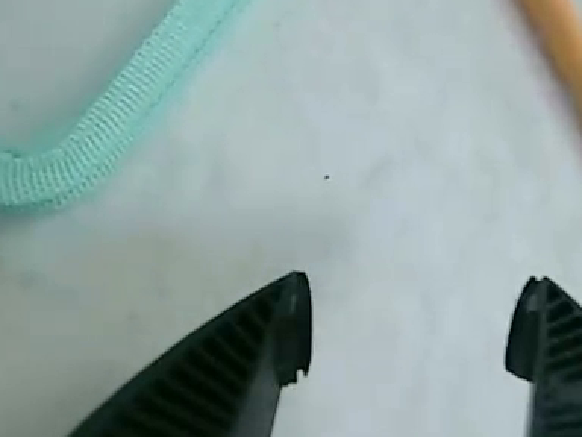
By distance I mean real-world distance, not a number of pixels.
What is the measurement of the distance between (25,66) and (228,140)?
0.173 ft

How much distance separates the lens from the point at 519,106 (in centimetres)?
20.9

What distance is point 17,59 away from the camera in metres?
0.18

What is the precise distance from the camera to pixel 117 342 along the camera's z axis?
171mm

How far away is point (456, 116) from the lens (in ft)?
0.67

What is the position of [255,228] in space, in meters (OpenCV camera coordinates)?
(-0.009, 0.003, 0.184)

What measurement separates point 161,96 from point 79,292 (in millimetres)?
54

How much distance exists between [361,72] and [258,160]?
0.134 ft

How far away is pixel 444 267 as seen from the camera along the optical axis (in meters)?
0.19

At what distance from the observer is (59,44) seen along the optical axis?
0.18 m

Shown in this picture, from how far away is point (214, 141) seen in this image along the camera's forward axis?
187 millimetres

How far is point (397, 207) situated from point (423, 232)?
0.01 metres

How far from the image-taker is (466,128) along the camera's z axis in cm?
20.3

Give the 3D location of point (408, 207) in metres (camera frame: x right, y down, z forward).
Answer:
(0.034, -0.003, 0.195)

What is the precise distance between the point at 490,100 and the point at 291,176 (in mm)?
68

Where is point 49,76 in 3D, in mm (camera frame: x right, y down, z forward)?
(-61, -36, 180)

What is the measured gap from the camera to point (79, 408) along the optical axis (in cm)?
16.5

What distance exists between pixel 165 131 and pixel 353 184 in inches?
2.08
